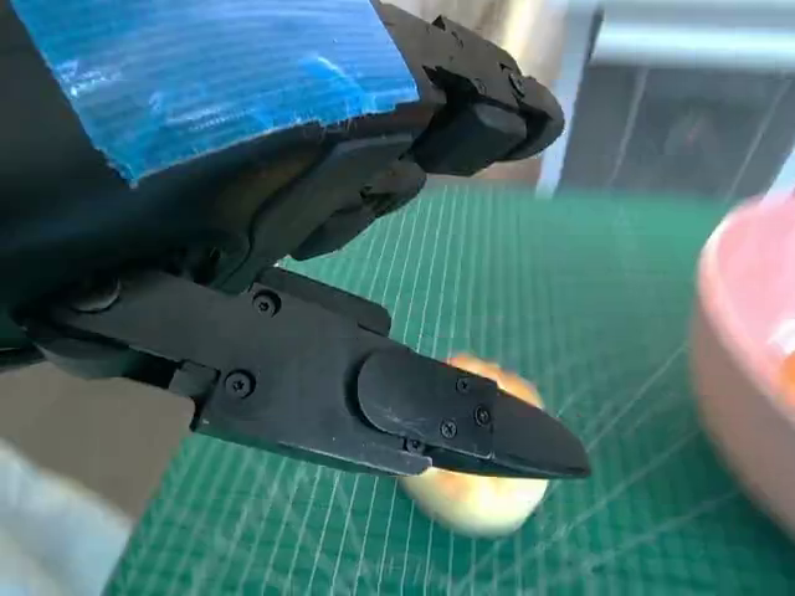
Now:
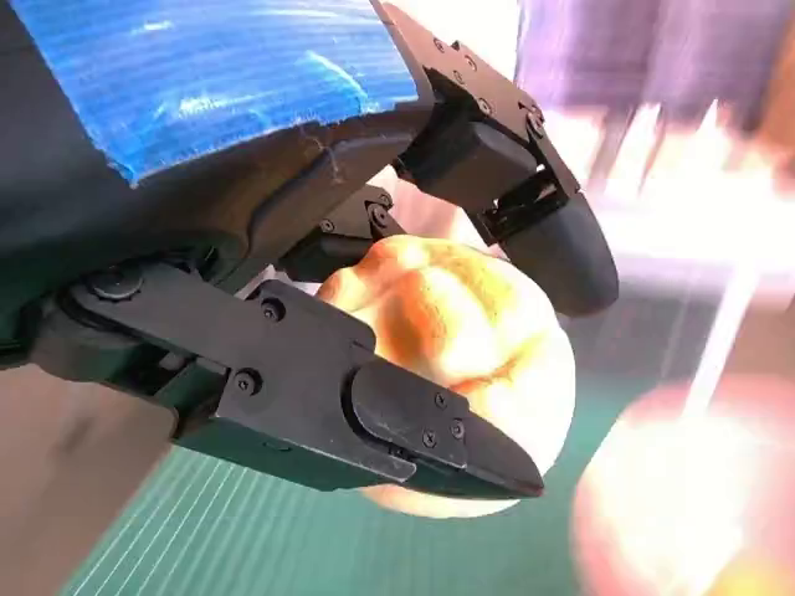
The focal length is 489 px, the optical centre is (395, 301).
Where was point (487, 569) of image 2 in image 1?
[597, 329]
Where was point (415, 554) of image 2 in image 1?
[528, 318]
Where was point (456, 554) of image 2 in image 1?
[567, 318]
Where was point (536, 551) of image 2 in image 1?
[642, 315]
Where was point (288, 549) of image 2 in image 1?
[412, 317]
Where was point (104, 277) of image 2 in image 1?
on the gripper
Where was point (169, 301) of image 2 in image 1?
on the gripper
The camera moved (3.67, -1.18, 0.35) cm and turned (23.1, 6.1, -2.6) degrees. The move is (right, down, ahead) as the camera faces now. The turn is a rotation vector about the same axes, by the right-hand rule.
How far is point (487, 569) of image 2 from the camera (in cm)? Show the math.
Same point in image 1: (597, 329)
Lens distortion: small
With the camera's turn undone = (597, 329) rotated by (-23.1, -6.1, 2.6) degrees = (551, 547)
Disparity in x = 551 − 487 = 64 px
Pixels from centre = 551 − 395 = 156 px
Depth = (focal length × move right − pixels from centre × move ahead) / disparity = (489 × 3.67 − 156 × 0.35) / 64 = (1794.63 − 54.6) / 64 = 1740.03 / 64 = 27.2 cm
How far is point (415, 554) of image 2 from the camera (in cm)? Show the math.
Same point in image 1: (528, 318)
Lens distortion: small
With the camera's turn undone = (528, 318) rotated by (-23.1, -6.1, 2.6) degrees = (478, 533)
Disparity in x = 478 − 415 = 63 px
Pixels from centre = 478 − 395 = 83 px
Depth = (focal length × move right − pixels from centre × move ahead) / disparity = (489 × 3.67 − 83 × 0.35) / 63 = (1794.63 − 29.05) / 63 = 1765.58 / 63 = 28.0 cm
